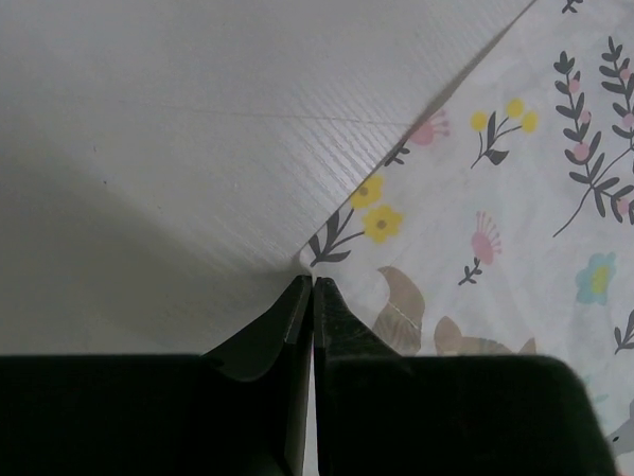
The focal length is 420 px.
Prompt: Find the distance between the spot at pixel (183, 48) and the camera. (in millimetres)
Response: 125 mm

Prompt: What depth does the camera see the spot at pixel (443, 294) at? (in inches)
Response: 6.5 in

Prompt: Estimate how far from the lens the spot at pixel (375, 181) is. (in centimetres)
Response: 14.9 cm

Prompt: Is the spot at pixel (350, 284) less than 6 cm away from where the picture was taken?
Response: no

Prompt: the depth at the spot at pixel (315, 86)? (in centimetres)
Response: 13.7 cm

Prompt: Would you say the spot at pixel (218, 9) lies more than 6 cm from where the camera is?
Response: yes

